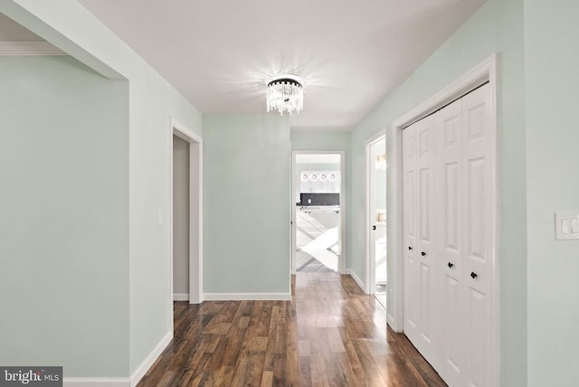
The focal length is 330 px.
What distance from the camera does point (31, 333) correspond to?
7.62ft

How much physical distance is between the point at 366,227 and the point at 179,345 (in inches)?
113

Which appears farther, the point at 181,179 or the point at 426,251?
the point at 181,179

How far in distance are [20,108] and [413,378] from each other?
350cm

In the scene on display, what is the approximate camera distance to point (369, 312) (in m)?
3.90

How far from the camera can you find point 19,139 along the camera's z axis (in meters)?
2.34

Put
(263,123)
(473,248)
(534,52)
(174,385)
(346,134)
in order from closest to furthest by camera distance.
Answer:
1. (534,52)
2. (473,248)
3. (174,385)
4. (263,123)
5. (346,134)

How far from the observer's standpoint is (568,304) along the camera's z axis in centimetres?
154

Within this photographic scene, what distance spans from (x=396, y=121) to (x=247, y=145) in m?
1.98

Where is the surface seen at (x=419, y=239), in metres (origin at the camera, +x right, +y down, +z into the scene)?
(1.14, 0.40, 2.88)

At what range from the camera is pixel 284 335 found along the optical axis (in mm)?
3271

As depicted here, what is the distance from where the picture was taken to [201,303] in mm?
4289

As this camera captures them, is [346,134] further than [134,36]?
Yes

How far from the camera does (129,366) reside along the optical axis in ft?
7.68

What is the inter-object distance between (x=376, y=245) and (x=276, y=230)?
1789mm

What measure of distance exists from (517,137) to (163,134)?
2698 millimetres

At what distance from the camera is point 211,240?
4.40 metres

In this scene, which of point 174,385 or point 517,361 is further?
point 174,385

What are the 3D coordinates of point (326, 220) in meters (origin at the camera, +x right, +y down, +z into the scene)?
(0.91, 0.66, 8.15)

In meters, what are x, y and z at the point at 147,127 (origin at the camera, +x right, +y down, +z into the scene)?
(-1.16, -0.54, 2.66)

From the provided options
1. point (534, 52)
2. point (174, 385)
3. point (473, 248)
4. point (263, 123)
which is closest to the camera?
point (534, 52)

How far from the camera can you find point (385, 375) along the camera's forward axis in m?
2.51

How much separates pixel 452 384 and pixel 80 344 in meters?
2.64
